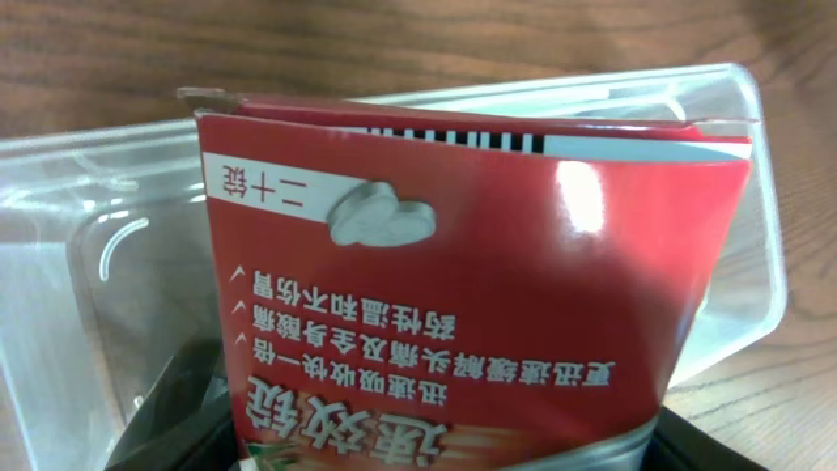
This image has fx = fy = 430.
Operator: Estimate the left/right move needed to align the gripper with the container located at (109, 296). Report lengths in millimeters. Return JSON. Use signs: + is right.
Robot: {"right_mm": -138}
Operator: With 38 mm more along my pointing direction, would I still be short of the container located at (109, 296)? Return JSON.
Robot: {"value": true}
